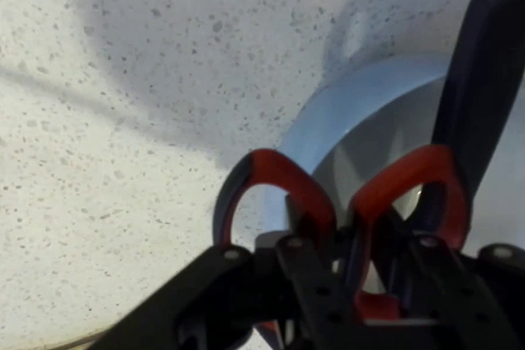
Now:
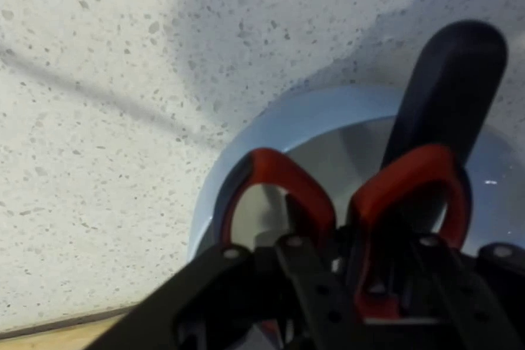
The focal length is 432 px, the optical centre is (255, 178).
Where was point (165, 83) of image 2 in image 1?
[228, 77]
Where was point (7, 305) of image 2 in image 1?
[89, 309]
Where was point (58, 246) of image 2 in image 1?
[134, 245]
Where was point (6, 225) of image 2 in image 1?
[87, 230]
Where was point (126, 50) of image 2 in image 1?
[193, 51]
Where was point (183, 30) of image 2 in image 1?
[242, 26]
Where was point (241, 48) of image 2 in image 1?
[293, 36]
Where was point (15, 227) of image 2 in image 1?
[95, 231]
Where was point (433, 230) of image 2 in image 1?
moved
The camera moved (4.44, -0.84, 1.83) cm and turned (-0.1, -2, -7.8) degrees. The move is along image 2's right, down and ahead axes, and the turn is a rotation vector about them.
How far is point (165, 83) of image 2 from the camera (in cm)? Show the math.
In image 1: (228, 77)
Lens distortion: small
Without the rotation = (228, 77) rotated by (0.1, 2, 7.8) degrees = (257, 75)
Shift in x = 257 - 165 = 92 px
Pixels from centre = 257 - 255 = 2 px
Depth = (focal length * move right - pixels from centre * move ahead) / shift = (432 * 4.44 - 2 * 1.83) / 92 = (1918.08 - 3.66) / 92 = 1914.42 / 92 = 20.8 cm
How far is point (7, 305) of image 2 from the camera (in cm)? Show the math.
In image 1: (89, 309)
Lens distortion: small
Without the rotation = (89, 309) rotated by (0.1, 2, 7.8) degrees = (90, 284)
Shift in x = 90 - 7 = 83 px
Pixels from centre = 90 - 255 = -165 px
Depth = (focal length * move right - pixels from centre * move ahead) / shift = (432 * 4.44 - (-165) * 1.83) / 83 = (1918.08 - (-301.95)) / 83 = 2220.03 / 83 = 26.7 cm
